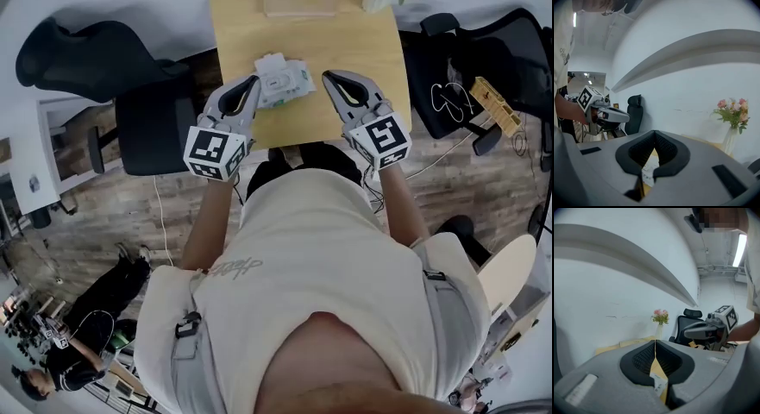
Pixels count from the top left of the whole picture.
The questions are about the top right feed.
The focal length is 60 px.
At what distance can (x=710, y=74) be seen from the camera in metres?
0.332

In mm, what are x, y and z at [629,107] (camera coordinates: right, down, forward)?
(-484, 75, 996)

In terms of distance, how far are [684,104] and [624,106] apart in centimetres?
141.5

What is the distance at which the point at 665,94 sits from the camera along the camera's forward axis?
0.597 metres

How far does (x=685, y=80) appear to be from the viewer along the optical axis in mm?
461

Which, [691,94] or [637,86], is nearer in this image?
[691,94]

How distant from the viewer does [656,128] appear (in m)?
0.722

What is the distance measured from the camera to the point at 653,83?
70.0 centimetres

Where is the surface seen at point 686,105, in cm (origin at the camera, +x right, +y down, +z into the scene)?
(24.2, 2.3, 47.6)

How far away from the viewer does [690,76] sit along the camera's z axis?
0.432m

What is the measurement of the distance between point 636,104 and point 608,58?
8.634ft

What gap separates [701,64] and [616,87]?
204.4 cm

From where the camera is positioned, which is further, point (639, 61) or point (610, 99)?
point (610, 99)

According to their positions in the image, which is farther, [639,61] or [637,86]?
[637,86]

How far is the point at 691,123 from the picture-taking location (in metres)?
0.453

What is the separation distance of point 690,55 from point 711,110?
476mm

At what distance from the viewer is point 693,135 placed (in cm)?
43.4

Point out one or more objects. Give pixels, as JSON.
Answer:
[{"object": "pack", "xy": [648, 171]}]
